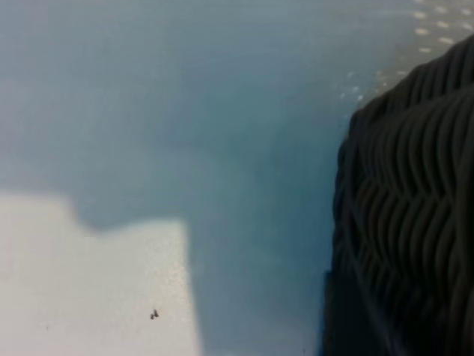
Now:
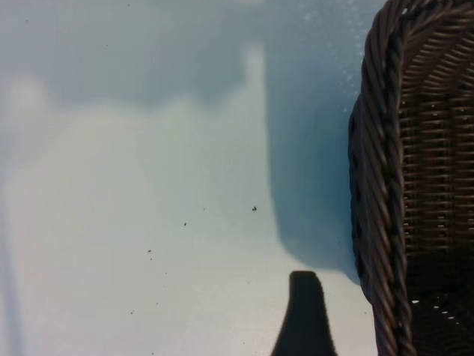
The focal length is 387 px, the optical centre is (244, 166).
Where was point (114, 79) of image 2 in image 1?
out of view
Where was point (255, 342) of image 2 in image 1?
out of view
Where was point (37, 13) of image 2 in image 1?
out of view
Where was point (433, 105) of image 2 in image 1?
out of view
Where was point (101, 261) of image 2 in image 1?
out of view
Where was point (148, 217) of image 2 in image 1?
out of view
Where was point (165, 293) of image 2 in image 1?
out of view
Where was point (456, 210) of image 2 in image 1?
out of view
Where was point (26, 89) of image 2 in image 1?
out of view
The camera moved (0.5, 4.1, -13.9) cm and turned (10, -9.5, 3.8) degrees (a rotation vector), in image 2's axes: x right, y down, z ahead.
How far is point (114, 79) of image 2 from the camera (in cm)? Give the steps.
Match in image 1: out of view, so can't triangulate
Depth by eye ≈ 22.8 cm
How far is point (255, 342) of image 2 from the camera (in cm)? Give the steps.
Match in image 1: out of view, so can't triangulate
Depth by eye ≈ 25.0 cm
